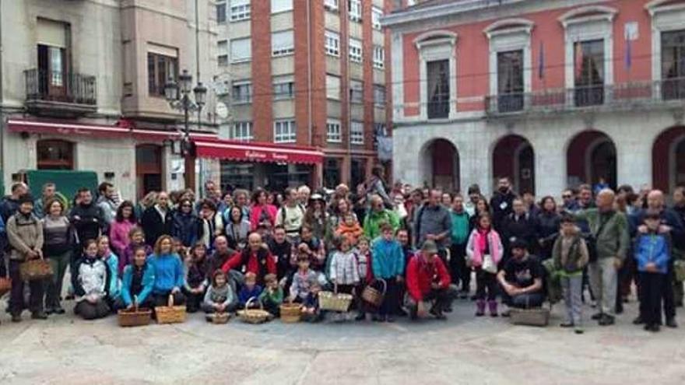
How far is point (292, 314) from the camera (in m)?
10.422
